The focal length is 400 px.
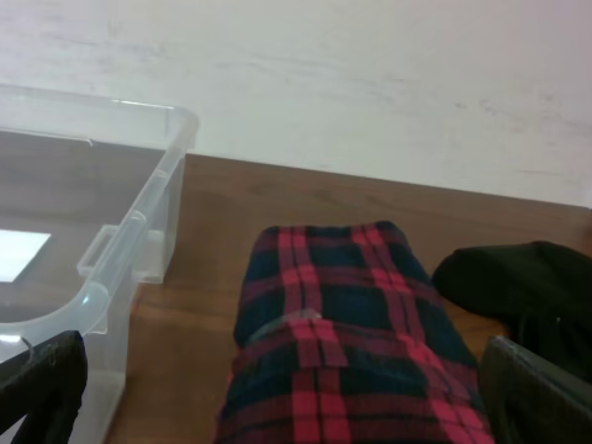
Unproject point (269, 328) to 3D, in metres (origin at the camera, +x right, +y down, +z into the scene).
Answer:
(-0.018, 0.071, 0.266)

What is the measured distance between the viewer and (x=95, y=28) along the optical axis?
1.673ft

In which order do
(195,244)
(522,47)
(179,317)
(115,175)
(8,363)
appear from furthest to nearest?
(522,47) > (195,244) > (115,175) > (179,317) > (8,363)

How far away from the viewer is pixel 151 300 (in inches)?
13.08

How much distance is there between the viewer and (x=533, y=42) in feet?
1.829

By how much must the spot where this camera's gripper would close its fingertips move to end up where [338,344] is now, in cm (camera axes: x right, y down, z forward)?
(2.9, 4.0, 15.0)

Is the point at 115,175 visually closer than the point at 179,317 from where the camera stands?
No

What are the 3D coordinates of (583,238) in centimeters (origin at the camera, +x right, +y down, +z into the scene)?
(40.7, 2.4, 57.7)

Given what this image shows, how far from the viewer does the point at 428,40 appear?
0.546 meters

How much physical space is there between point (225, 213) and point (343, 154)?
9.17 inches

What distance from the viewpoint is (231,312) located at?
0.336 meters

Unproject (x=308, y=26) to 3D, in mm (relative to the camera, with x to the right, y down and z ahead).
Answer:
(17, -259, 528)

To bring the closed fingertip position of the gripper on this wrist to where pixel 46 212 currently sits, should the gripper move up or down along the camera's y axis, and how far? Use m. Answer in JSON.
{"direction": "up", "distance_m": 0.043}

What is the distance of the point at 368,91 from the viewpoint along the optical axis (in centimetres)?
57.4

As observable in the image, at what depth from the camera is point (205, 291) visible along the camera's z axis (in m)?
0.353

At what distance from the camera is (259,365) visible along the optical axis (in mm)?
238

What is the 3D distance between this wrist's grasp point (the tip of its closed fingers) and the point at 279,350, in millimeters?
153

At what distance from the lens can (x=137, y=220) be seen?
0.190m

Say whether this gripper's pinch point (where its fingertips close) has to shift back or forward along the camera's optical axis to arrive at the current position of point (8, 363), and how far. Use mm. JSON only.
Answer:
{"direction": "back", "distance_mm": 22}

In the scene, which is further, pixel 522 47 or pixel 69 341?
pixel 522 47

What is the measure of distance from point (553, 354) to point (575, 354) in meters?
0.018

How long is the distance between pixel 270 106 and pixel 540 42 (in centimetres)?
38.3

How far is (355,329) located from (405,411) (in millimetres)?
63

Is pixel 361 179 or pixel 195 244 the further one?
pixel 361 179

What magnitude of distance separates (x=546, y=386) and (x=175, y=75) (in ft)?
1.860

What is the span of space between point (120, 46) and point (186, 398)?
467mm

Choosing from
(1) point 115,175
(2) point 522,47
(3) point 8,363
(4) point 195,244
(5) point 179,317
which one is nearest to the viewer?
(3) point 8,363
